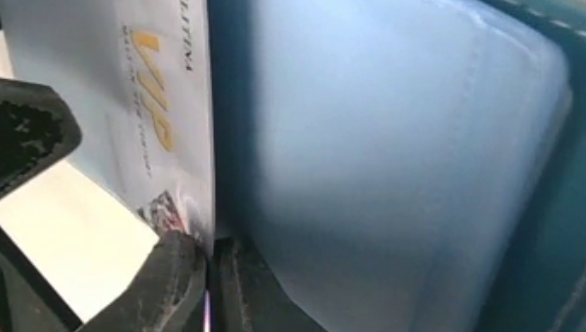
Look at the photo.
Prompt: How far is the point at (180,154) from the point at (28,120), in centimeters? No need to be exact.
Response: approx. 3 cm

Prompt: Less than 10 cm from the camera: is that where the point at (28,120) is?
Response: no

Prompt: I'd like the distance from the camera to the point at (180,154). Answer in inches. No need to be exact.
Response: approx. 5 in

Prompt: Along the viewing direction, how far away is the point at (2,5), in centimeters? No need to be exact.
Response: approx. 18 cm

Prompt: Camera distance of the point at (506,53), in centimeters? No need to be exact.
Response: approx. 9 cm

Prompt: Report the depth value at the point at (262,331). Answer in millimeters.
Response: approx. 93 mm

